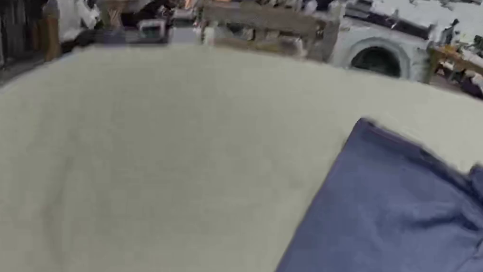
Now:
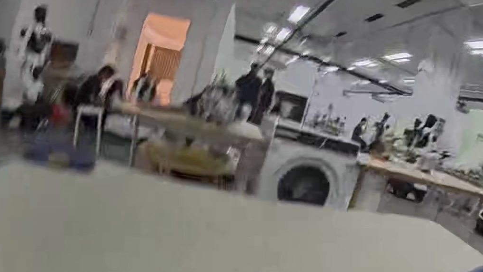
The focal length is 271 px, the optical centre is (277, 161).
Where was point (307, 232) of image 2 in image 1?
[383, 91]
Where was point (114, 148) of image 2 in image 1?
hidden
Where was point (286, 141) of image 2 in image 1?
[356, 22]
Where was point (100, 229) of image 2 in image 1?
[181, 76]
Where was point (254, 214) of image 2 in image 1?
[330, 74]
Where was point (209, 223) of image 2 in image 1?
[288, 75]
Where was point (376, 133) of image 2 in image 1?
[445, 40]
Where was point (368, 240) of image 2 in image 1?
[443, 106]
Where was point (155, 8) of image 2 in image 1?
out of view
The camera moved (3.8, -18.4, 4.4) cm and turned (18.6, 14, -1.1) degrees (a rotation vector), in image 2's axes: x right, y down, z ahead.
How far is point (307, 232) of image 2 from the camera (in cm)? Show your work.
Same point in image 1: (383, 91)
Lens distortion: too large to triangulate
Depth by eye ≈ 93.2 cm
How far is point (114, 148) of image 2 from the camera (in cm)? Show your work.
Same point in image 1: hidden, so can't triangulate
Depth by eye ≈ 312.6 cm
